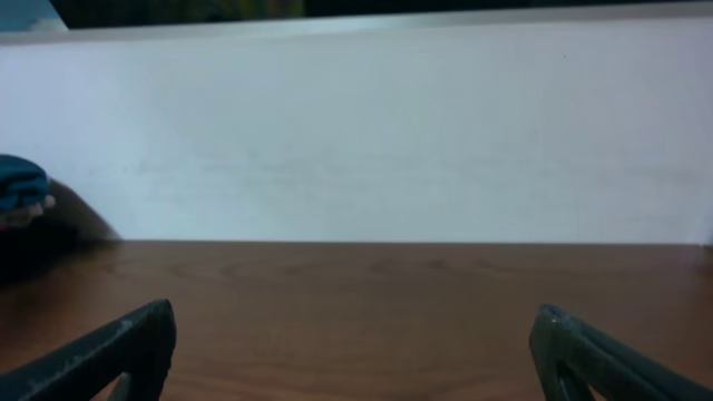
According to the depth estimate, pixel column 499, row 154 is 583 mm from the camera.
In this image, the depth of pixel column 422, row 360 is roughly 388 mm.
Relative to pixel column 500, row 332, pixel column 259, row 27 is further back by 136 mm.
